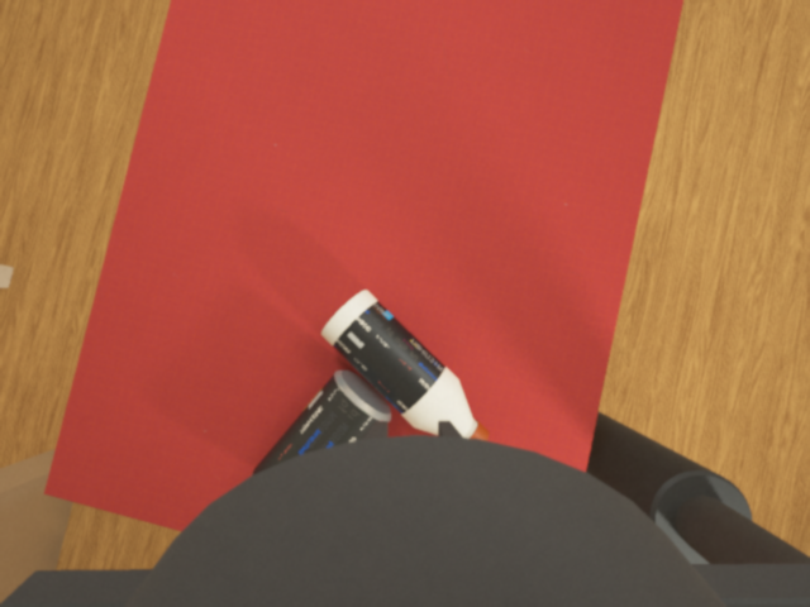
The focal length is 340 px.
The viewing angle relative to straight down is 4 deg.
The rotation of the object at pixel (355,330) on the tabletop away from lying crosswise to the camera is 44 deg.
